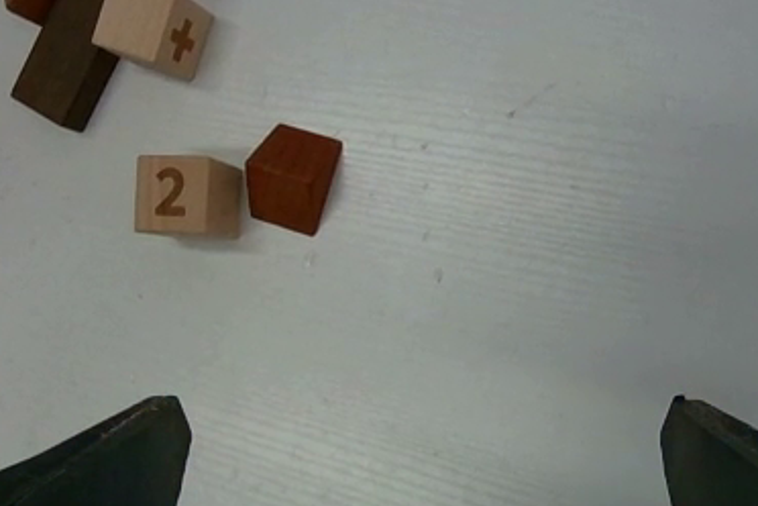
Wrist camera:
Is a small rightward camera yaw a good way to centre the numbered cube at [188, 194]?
No.
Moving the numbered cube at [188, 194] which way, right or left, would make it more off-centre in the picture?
Left.
